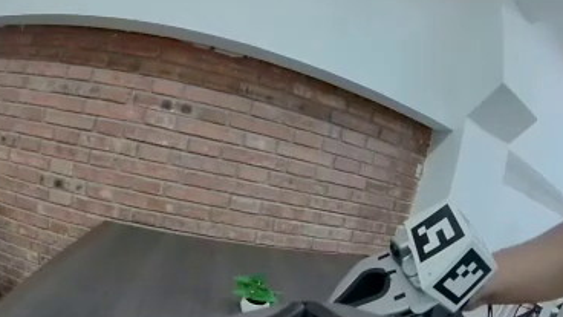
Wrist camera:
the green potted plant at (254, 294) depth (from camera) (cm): 45.8
